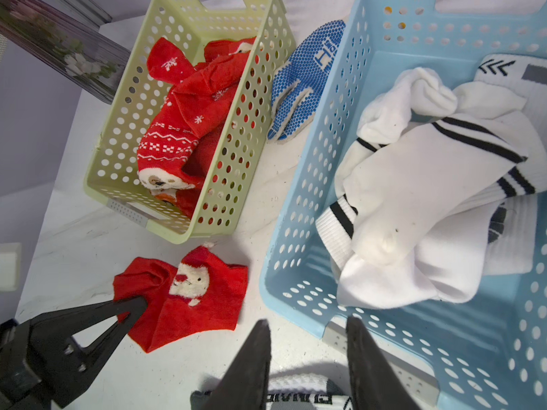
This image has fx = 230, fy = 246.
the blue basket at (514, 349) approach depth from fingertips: 0.05 m
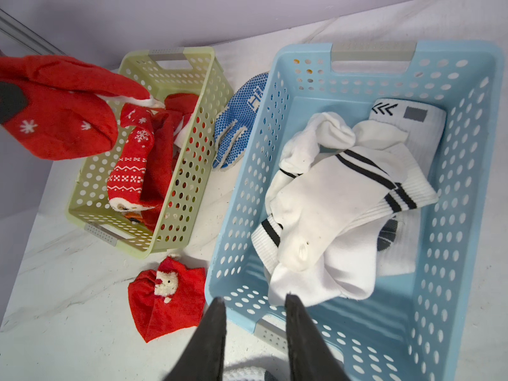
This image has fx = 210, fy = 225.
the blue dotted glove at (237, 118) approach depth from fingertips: 0.31 m
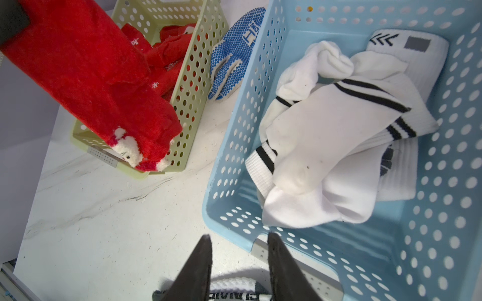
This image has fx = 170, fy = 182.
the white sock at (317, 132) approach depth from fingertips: 0.10 m
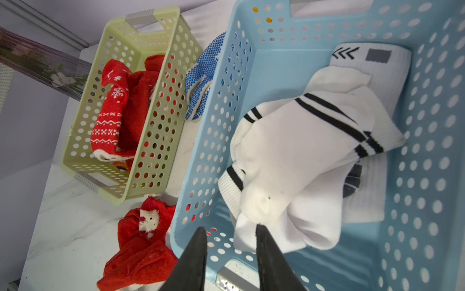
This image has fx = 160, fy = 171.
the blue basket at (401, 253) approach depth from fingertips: 0.02 m
